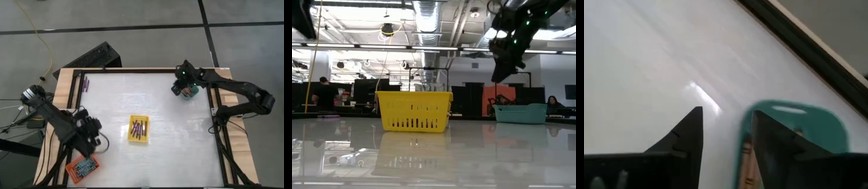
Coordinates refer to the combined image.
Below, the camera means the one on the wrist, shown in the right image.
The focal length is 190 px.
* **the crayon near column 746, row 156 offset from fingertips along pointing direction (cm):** 8
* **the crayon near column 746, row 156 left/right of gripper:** right
